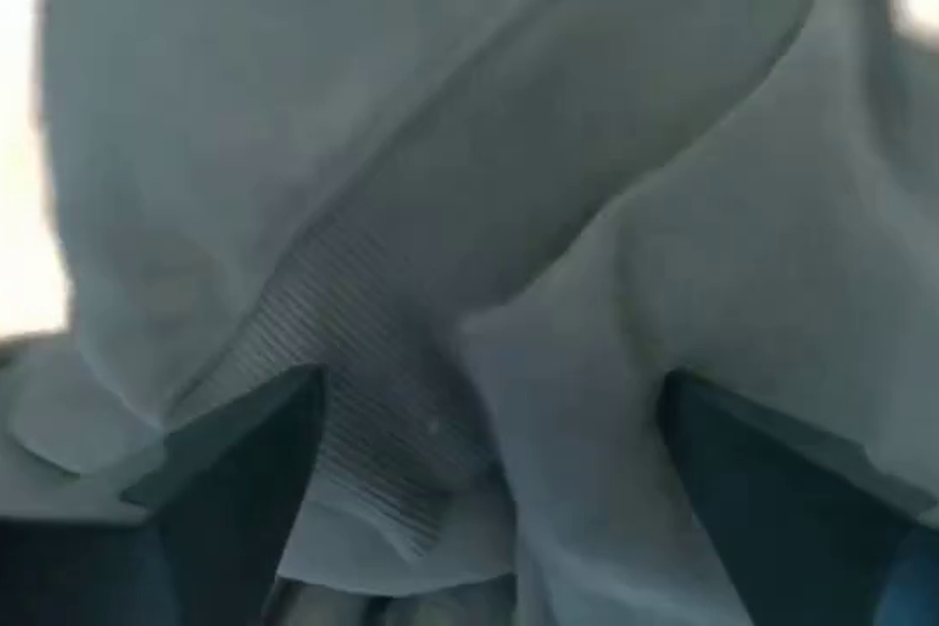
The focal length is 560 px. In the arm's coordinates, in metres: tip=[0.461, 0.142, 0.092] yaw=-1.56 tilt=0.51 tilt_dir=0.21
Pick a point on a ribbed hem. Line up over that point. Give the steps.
Ribbed hem: pixel (346, 376)
Going straight down, the gripper lands at: (495, 409)
Error right in the picture ~ -0.030 m
Error up in the picture ~ 0.006 m
Picture right, in the arm's axes = (cos(yaw), sin(yaw)) = (cos(-1.56), sin(-1.56)) = (0.011, -1.000)
Picture up, in the arm's axes = (-sin(yaw), cos(yaw)) = (1.000, 0.011)
Move = error right * picture right + error up * picture up = -0.030 * (0.011, -1.000) + 0.006 * (1.000, 0.011) = (0.006, 0.030) m
Goal = tip + move = (0.461, 0.142) + (0.006, 0.030) = (0.467, 0.172) m
Distance to move = sqrt(0.006**2 + 0.030**2) = 0.031 m
Already lined up (within 0.02 m)? 0.031 >= 0.02, so no
